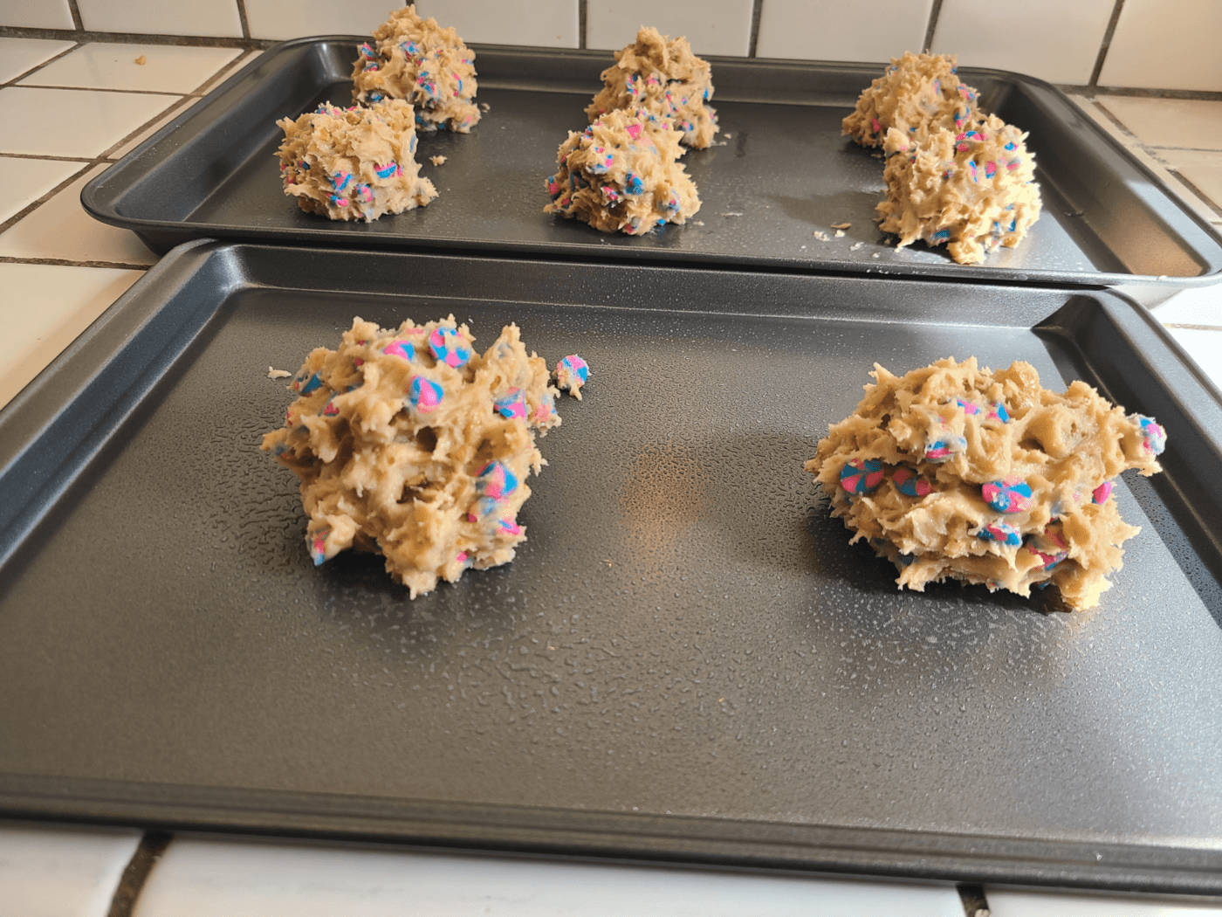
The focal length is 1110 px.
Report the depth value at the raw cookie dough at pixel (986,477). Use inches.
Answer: 9.9
